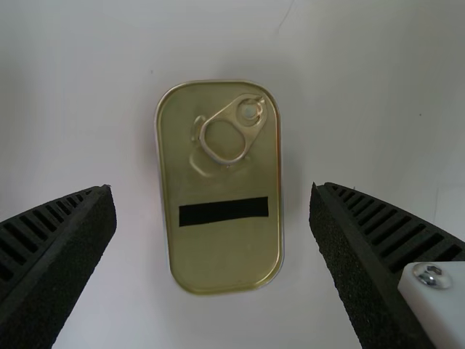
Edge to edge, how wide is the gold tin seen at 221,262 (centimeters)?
Maybe 5.5 cm.
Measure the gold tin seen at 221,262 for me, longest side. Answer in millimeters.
Best guess, 99 mm.
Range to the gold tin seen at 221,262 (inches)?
The gold tin seen at 221,262 sits about 5.4 in away.
